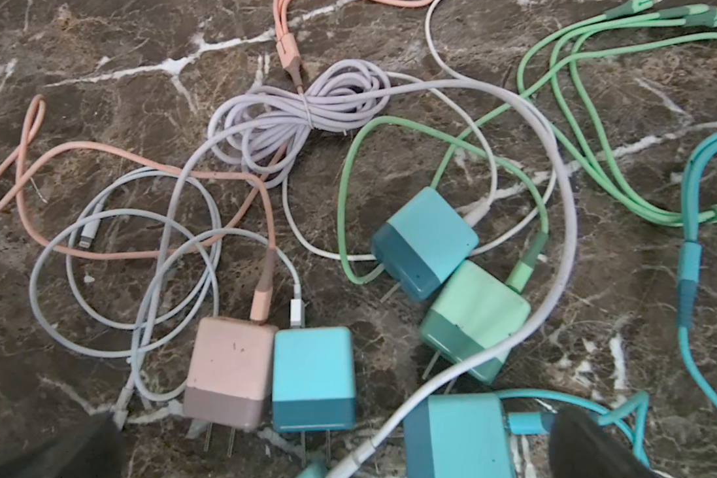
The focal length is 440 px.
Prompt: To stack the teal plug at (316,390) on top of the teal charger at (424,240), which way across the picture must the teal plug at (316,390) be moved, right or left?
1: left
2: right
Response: 2

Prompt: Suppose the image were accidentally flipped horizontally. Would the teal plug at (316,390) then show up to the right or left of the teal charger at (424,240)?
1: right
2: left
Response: 1

